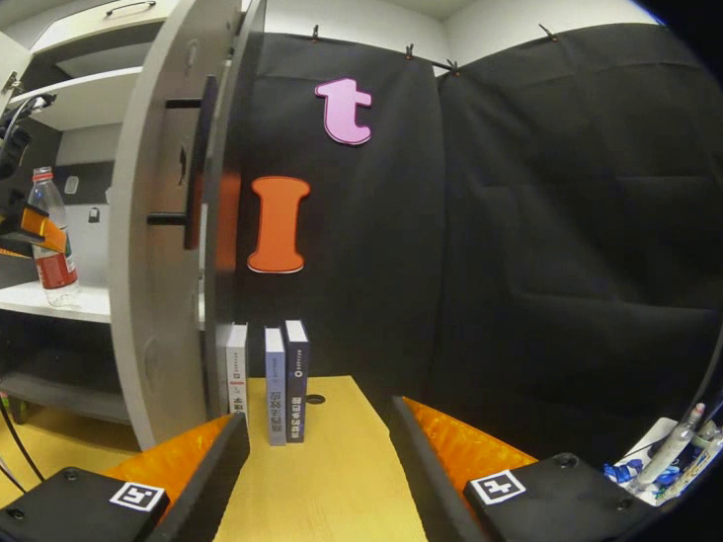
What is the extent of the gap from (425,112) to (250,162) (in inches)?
25.28

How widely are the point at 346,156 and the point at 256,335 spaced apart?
68.5 cm

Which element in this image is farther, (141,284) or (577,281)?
(577,281)

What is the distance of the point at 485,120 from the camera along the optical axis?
0.908 meters

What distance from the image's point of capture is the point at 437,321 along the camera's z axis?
3.446ft

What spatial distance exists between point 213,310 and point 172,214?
0.256m

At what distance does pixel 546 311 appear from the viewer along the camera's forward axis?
763 millimetres

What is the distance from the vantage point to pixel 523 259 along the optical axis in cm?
82.9

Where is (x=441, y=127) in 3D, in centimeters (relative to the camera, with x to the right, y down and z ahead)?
(30.8, -57.8, 101.6)

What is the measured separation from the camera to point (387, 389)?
3.386 ft

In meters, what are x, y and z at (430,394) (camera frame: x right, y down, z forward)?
(0.257, 0.488, 1.032)

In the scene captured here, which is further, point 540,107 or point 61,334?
point 540,107

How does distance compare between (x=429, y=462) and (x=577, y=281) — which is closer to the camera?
(x=429, y=462)

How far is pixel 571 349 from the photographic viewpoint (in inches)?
27.08

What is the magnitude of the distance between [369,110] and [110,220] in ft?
3.304

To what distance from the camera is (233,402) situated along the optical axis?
1.784 feet

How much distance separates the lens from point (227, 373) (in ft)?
1.738

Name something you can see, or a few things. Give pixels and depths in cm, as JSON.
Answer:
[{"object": "wooden table", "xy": [308, 497], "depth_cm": 41.7}]
